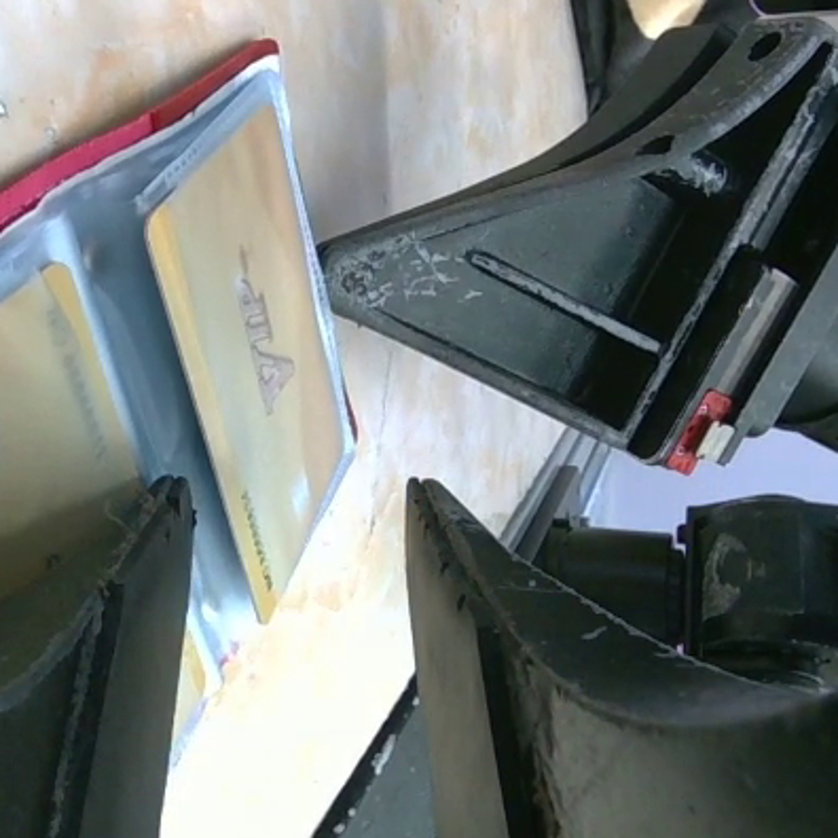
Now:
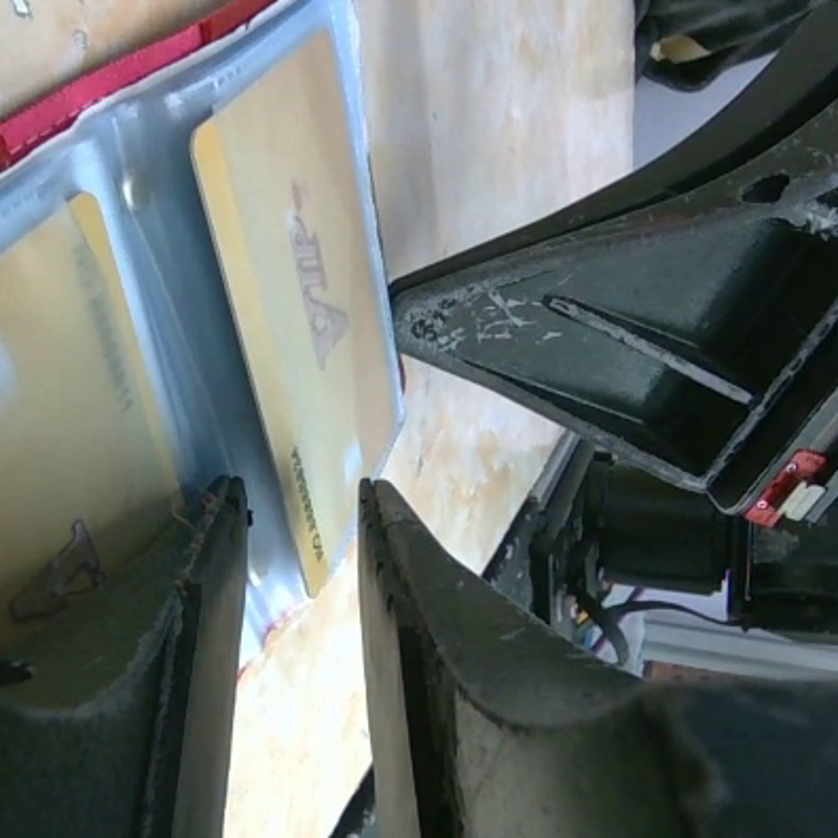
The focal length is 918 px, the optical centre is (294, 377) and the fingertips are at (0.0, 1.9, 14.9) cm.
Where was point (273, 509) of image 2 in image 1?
[223, 542]
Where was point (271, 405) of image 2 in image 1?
[220, 446]
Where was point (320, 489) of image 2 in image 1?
[269, 524]
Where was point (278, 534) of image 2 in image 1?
[229, 565]
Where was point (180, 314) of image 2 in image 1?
[144, 369]
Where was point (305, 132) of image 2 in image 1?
[251, 202]
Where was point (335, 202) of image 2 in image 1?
[280, 264]
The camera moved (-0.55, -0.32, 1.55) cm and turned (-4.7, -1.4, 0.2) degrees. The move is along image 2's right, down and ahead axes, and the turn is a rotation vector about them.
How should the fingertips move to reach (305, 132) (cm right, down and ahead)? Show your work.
In image 1: (251, 202)
Lens distortion: small
Without the rotation = (251, 202) rotated by (4.7, 1.4, -0.2) degrees = (272, 123)
Parallax in x = 272 - 305 = -33 px
Pixels from centre = 272 - 294 = -22 px
Depth = (focal length * move right - pixels from centre * move ahead) / parallax = (918 * (-0.55) - (-22) * 1.55) / (-33) = (-504.9 - (-34.1)) / (-33) = -470.8 / (-33) = 14.3 cm
Right of the camera = (x - centre x) * depth / focal length = (305 - 294) * 14.3 / 918 = 0.2 cm
Down from the camera = (y - centre y) * depth / focal length = (132 - 377) * 14.3 / 918 = -3.8 cm
Offset = (right, down, depth) - fingertips = (0.2, -3.8, 14.3) - (0.0, 1.9, 14.9) = (0.2, -5.7, -0.6) cm
Between the fingers? no
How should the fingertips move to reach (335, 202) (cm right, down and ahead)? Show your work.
In image 1: (280, 264)
Lens distortion: small
Without the rotation = (280, 264) rotated by (4.7, 1.4, -0.2) degrees = (302, 187)
Parallax in x = 302 - 335 = -33 px
Pixels from centre = 302 - 294 = 8 px
Depth = (focal length * move right - pixels from centre * move ahead) / parallax = (918 * (-0.55) - 8 * 1.55) / (-33) = (-504.9 - 12.4) / (-33) = -517.3 / (-33) = 15.7 cm
Right of the camera = (x - centre x) * depth / focal length = (335 - 294) * 15.7 / 918 = 0.7 cm
Down from the camera = (y - centre y) * depth / focal length = (202 - 377) * 15.7 / 918 = -3.0 cm
Offset = (right, down, depth) - fingertips = (0.7, -3.0, 15.7) - (0.0, 1.9, 14.9) = (0.7, -4.9, 0.8) cm
Between the fingers? no
